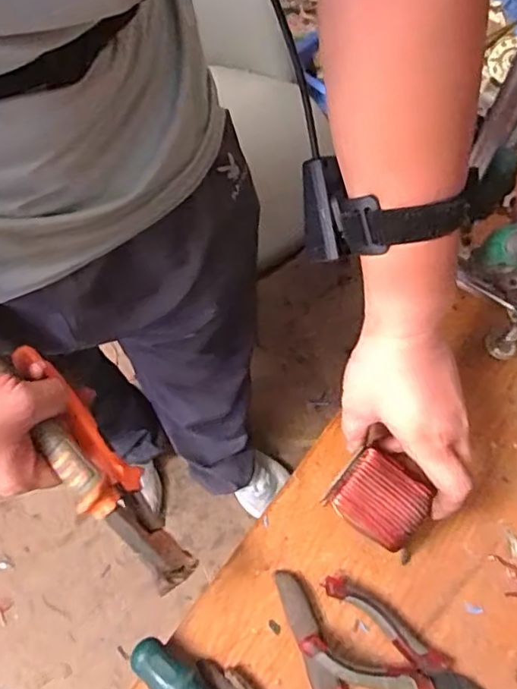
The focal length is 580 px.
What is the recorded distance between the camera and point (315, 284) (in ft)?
4.61

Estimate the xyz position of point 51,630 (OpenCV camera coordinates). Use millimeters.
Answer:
(-381, 522, 1073)

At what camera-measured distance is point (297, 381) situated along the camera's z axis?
133.2cm

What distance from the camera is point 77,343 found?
52.1 centimetres

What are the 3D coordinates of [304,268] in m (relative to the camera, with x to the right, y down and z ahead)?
(0.108, -0.185, 1.408)

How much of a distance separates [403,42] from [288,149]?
892 millimetres

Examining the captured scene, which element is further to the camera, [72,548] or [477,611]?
[72,548]

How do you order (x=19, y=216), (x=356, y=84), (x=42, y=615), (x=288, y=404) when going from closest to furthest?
(x=356, y=84), (x=19, y=216), (x=42, y=615), (x=288, y=404)

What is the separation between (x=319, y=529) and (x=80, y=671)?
2.637ft

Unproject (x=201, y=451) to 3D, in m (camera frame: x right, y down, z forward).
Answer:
(-0.104, 0.193, 1.057)

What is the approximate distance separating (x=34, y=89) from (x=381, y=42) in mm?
183

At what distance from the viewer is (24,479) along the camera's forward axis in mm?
353

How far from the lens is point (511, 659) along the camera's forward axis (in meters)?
0.43

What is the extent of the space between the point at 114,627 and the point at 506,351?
0.89 meters

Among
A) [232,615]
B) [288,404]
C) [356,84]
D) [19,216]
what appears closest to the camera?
[356,84]

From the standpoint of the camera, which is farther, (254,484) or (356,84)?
(254,484)

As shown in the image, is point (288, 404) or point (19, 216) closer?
point (19, 216)

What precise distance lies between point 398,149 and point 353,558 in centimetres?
30.6

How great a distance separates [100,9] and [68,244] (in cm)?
18.4

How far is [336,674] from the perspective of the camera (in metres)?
0.40

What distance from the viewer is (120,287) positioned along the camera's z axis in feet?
1.66

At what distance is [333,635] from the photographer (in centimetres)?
43.2

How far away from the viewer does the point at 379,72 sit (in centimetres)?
28.8
